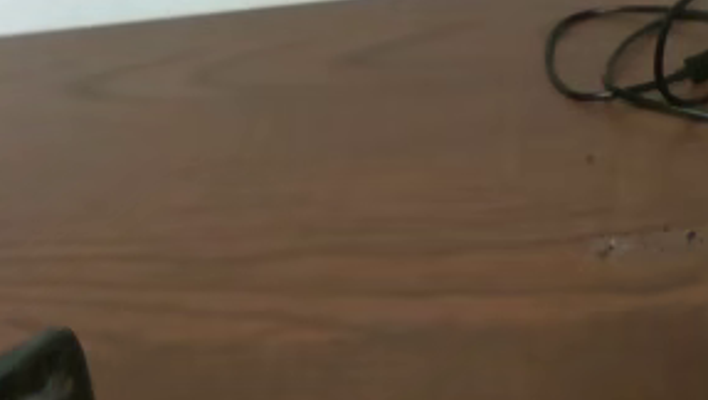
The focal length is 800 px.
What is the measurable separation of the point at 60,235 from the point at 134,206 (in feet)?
0.125

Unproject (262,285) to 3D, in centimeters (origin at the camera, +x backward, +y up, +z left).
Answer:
(-37.6, -3.7, 3.9)

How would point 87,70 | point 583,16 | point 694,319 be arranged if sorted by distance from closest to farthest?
1. point 694,319
2. point 583,16
3. point 87,70

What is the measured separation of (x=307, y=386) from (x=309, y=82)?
0.247m

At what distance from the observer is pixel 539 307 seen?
1.061 ft

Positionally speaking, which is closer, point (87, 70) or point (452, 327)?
point (452, 327)

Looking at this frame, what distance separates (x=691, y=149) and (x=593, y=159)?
49 millimetres

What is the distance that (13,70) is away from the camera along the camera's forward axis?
0.633 m

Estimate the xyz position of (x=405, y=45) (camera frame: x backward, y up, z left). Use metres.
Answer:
(-0.532, 0.103, -0.036)

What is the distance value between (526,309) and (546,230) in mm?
49

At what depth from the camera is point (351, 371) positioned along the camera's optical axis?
32.3 cm

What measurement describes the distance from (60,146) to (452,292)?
29.1 cm

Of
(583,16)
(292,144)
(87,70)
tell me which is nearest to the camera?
(292,144)

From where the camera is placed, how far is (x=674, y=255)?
0.326m

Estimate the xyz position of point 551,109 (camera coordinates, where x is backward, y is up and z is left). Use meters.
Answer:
(-0.434, 0.050, -0.110)

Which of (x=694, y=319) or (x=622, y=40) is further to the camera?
(x=622, y=40)

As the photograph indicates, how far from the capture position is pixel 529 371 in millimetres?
301

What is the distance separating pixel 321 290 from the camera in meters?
0.363

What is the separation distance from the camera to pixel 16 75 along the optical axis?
62.3 cm

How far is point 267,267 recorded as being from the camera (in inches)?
15.13

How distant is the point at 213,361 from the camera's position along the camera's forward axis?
0.345m

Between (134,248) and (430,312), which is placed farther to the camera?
(134,248)

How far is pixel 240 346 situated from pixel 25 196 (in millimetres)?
202
